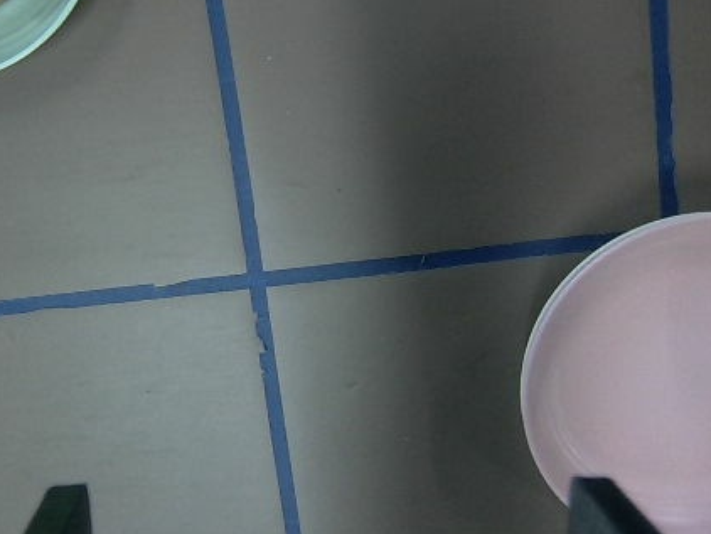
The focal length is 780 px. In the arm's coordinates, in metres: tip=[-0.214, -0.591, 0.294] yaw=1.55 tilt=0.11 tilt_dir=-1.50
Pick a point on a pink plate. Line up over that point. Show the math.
Pink plate: pixel (661, 366)
Spot straight below the gripper: (345, 249)
Error right in the picture: about 0.182 m
Error up in the picture: about -0.068 m
Picture right, in the arm's axes = (cos(yaw), sin(yaw)) = (cos(1.55), sin(1.55)) = (0.021, 1.000)
Picture up, in the arm's axes = (-sin(yaw), cos(yaw)) = (-1.000, 0.021)
Move = error right * picture right + error up * picture up = 0.182 * (0.021, 1.000) + (-0.068) * (-1.000, 0.021) = (0.072, 0.181) m
Target = tip + move = (-0.214, -0.591) + (0.072, 0.181) = (-0.142, -0.410) m
Distance to move = sqrt(0.072^2 + 0.181^2) = 0.195 m
Lined up already (within 0.02 m)? 0.195 >= 0.02, so no
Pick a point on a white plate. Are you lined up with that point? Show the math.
White plate: pixel (26, 21)
Spot straight below the gripper: (345, 249)
Error right in the picture: about -0.185 m
Error up in the picture: about 0.139 m
Picture right, in the arm's axes = (cos(yaw), sin(yaw)) = (cos(1.55), sin(1.55)) = (0.021, 1.000)
Picture up, in the arm's axes = (-sin(yaw), cos(yaw)) = (-1.000, 0.021)
Move = error right * picture right + error up * picture up = -0.185 * (0.021, 1.000) + 0.139 * (-1.000, 0.021) = (-0.143, -0.182) m
Target = tip + move = (-0.214, -0.591) + (-0.143, -0.182) = (-0.357, -0.773) m
Distance to move = sqrt((-0.143)^2 + (-0.182)^2) = 0.231 m
Lined up (within 0.02 m)? 0.231 >= 0.02, so no
